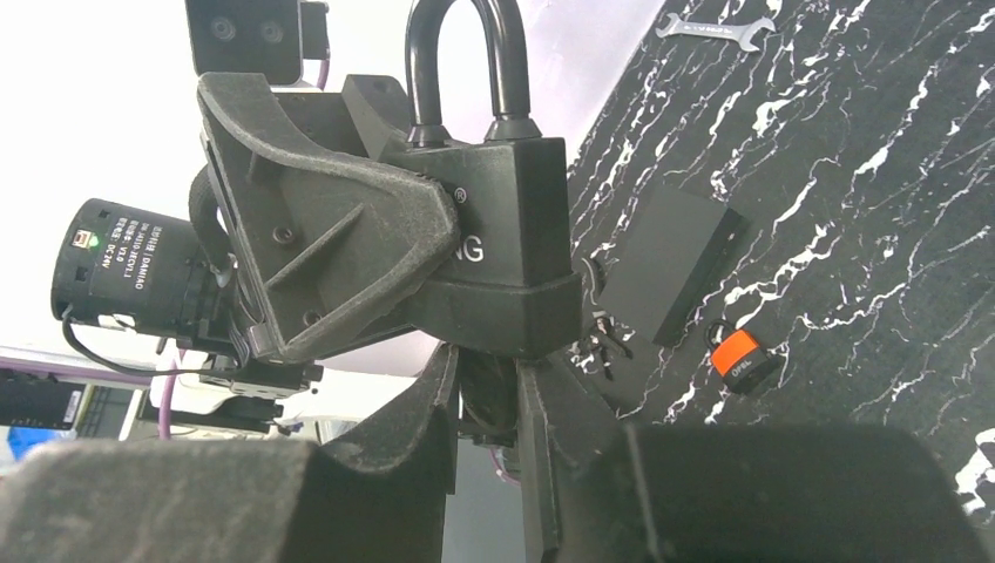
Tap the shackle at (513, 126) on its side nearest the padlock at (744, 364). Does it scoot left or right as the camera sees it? left
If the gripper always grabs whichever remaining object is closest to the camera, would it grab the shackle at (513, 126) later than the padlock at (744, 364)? no
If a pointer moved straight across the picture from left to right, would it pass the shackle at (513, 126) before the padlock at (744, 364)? yes
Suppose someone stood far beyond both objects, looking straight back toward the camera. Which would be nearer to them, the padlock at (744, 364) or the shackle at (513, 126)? the padlock
